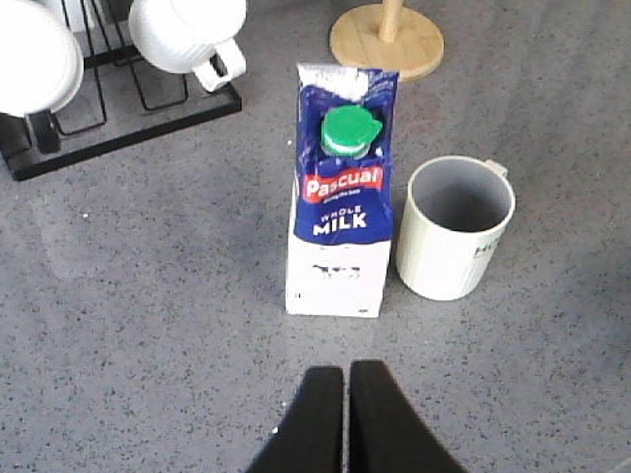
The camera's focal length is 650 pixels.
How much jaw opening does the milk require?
6.3 cm.

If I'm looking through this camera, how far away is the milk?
41.4 cm.

